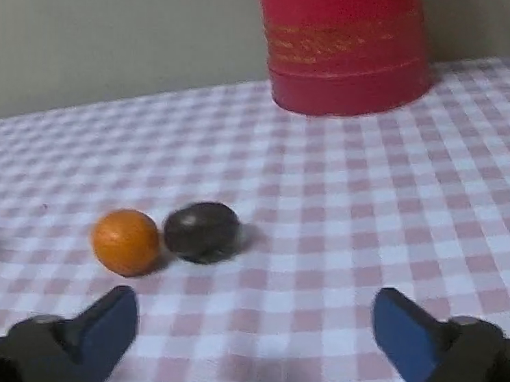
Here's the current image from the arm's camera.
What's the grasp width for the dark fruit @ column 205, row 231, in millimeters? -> 40 millimeters
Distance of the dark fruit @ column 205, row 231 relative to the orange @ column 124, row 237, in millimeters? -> 44 millimeters
